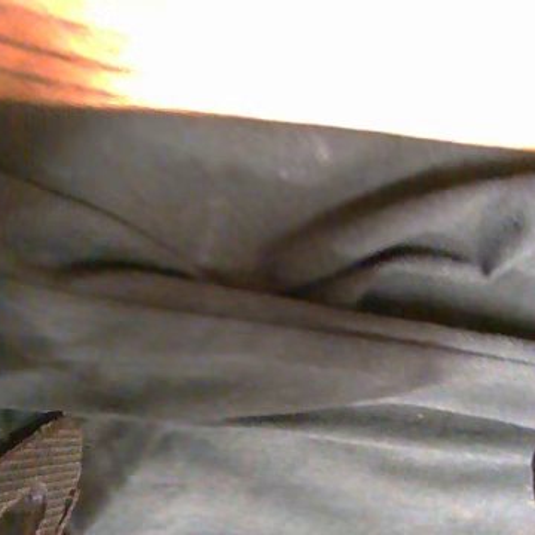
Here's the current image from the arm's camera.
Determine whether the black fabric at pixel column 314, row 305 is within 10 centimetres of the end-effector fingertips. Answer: yep
